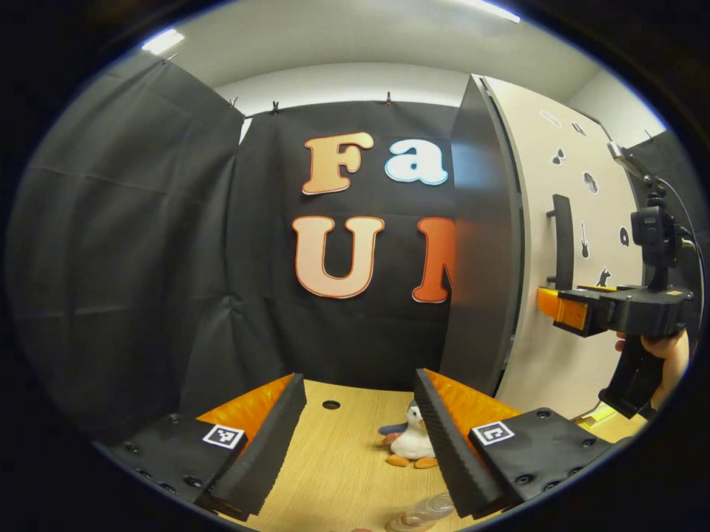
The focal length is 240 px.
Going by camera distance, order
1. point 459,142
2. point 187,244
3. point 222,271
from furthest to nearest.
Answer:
point 222,271, point 187,244, point 459,142

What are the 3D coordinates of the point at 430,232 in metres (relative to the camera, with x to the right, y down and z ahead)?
(0.245, -0.124, 0.730)

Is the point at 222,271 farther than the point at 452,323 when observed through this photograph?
Yes

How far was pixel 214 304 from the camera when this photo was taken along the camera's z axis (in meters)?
0.73

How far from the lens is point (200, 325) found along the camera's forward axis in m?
0.66

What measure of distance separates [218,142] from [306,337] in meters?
0.94

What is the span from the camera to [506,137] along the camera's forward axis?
0.27 m

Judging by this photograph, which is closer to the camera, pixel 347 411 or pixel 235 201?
pixel 347 411

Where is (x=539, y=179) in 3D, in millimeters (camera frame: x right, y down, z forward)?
(278, -150, 255)

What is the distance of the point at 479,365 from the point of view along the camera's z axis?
0.32 metres

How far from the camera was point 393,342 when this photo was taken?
2.435 ft

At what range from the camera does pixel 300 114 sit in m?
0.85

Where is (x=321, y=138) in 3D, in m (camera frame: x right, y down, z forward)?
(-0.135, -0.584, 0.821)

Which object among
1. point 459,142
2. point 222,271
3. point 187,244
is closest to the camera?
point 459,142

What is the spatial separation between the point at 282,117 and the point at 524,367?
1272 millimetres

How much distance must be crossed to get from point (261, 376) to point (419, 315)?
0.68 meters

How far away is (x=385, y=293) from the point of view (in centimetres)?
75.1

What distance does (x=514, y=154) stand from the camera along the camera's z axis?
10.38 inches

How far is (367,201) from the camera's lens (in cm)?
78.1

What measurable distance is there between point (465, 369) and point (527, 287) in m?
0.23

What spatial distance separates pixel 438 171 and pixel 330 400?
0.95 metres

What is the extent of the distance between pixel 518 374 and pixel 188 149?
1089mm

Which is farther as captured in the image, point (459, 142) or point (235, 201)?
point (235, 201)
